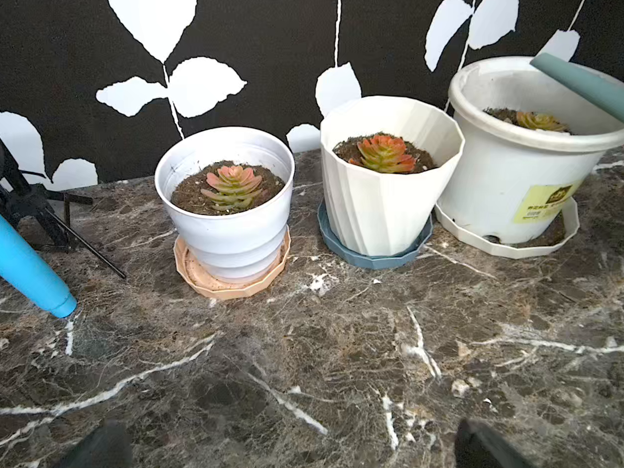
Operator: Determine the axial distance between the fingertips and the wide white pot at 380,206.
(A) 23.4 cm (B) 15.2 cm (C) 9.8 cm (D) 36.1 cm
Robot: A
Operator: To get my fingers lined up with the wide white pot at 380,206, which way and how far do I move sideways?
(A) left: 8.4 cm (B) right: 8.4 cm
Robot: B
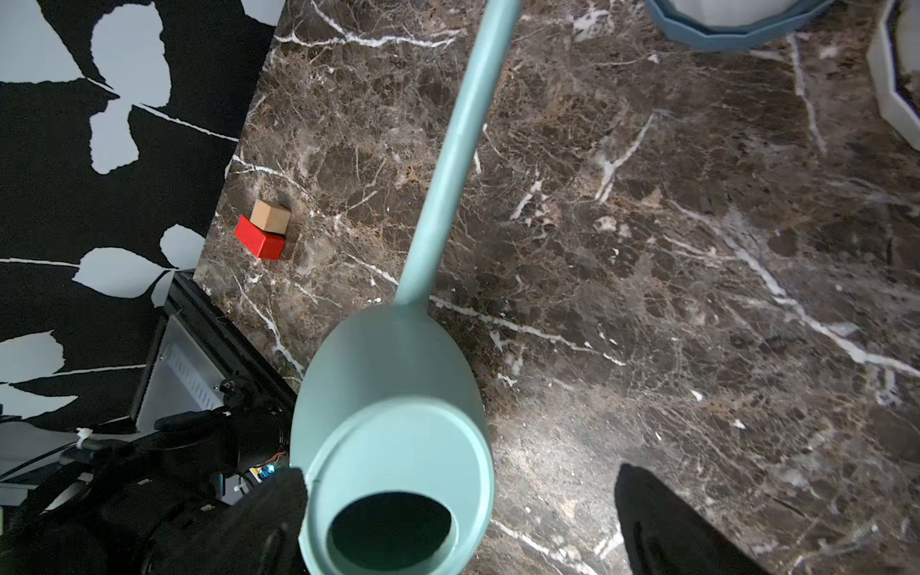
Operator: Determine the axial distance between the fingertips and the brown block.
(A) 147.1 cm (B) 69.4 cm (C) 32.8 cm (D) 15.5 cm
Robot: C
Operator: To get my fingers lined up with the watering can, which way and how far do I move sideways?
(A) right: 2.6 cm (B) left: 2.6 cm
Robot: B
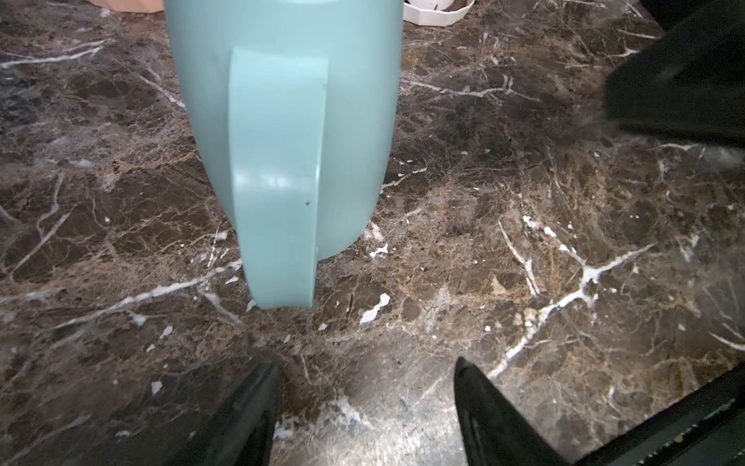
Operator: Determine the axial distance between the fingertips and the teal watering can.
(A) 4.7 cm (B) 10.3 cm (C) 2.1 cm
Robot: C
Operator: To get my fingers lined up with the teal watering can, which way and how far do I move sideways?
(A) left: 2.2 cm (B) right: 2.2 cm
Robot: A
